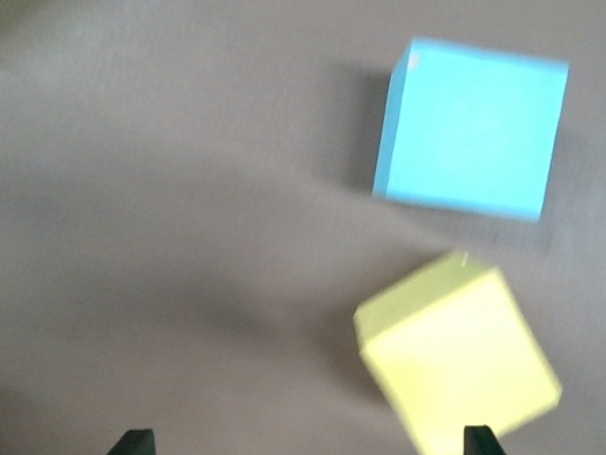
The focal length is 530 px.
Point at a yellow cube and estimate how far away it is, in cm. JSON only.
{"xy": [457, 359], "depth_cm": 20.2}
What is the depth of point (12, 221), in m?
0.25
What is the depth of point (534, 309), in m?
0.26
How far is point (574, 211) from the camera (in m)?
0.26
